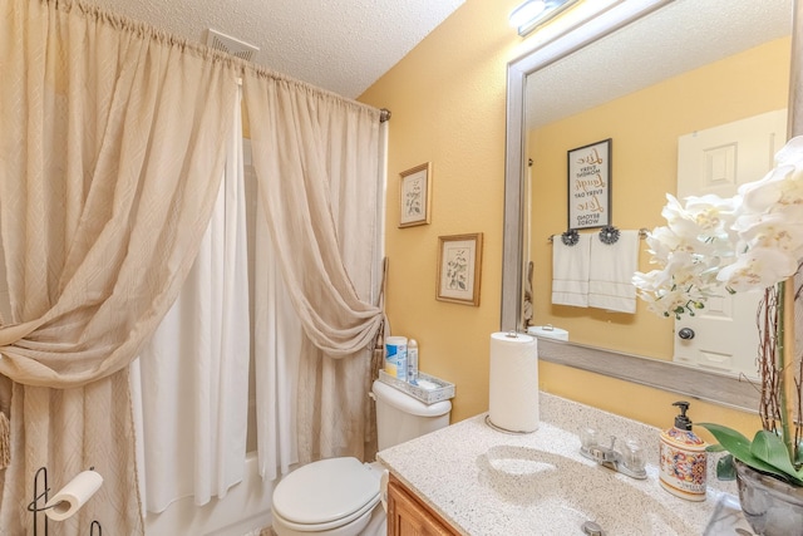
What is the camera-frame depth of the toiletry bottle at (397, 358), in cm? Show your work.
Opposite edges: (397, 336), (396, 378)
Physical span across the view ≈ 19.3 cm
Span in pixels = √((397 - 396)² + (378 - 336)²) = 42 px
Focal length ≈ 320 px
Distance from the camera = focal length × physical span / span in pixels = 320 × 19.3 / 42 = 147.0 cm
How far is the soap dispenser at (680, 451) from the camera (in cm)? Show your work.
Opposite edges: (684, 400), (683, 499)
Physical span across the view ≈ 20.8 cm
Span in pixels = √((684 - 683)² + (499 - 400)²) = 99 px
Distance from the camera = focal length × physical span / span in pixels = 320 × 20.8 / 99 = 67.2 cm
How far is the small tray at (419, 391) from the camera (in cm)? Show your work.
Opposite edges: (379, 371), (453, 398)
Physical span across the view ≈ 32.3 cm
Span in pixels = √((453 - 379)² + (398 - 371)²) = 79 px
Distance from the camera = focal length × physical span / span in pixels = 320 × 32.3 / 79 = 130.8 cm
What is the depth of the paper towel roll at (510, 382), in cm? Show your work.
Opposite edges: (514, 332), (513, 432)
Physical span across the view ≈ 29.4 cm
Span in pixels = √((514 - 513)² + (432 - 332)²) = 100 px
Distance from the camera = focal length × physical span / span in pixels = 320 × 29.4 / 100 = 94.1 cm
